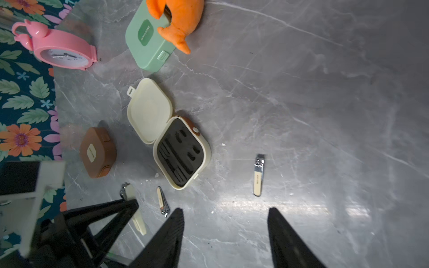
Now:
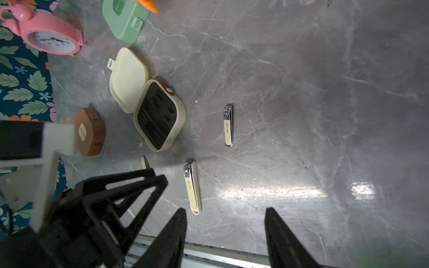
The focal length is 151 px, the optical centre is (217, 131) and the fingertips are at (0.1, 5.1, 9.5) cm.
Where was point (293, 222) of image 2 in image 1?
out of view
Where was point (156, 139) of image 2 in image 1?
[176, 175]
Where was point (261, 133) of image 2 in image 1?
[292, 189]
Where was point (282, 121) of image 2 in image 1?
[316, 182]
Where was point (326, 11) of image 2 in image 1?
[368, 87]
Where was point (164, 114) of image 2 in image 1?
[188, 151]
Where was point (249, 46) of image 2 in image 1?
[284, 103]
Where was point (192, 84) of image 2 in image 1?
[220, 127]
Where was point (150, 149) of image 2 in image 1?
[168, 184]
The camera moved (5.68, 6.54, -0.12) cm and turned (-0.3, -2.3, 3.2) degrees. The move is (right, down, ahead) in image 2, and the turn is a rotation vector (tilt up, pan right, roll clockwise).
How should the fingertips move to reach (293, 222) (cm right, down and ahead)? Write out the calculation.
In image 1: out of view, so can't triangulate
Depth by eye: about 19.1 cm
Right of the camera: about 9.6 cm
Down from the camera: about 10.7 cm
Offset = (right, down, depth) - fingertips = (9.6, 10.7, 19.1) - (0.1, 5.1, 9.5) = (9.5, 5.6, 9.6) cm
Between the fingers? no
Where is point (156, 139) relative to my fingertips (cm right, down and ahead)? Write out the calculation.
In image 1: (176, 175)
Lens distortion: small, but non-square pixels can throw off triangulation
Depth by eye: about 28.8 cm
Right of the camera: about -11.8 cm
Down from the camera: about 1.4 cm
Offset = (right, down, depth) - fingertips = (-11.8, 1.4, 28.8) - (0.1, 5.1, 9.5) = (-11.9, -3.7, 19.3) cm
Between the fingers? no
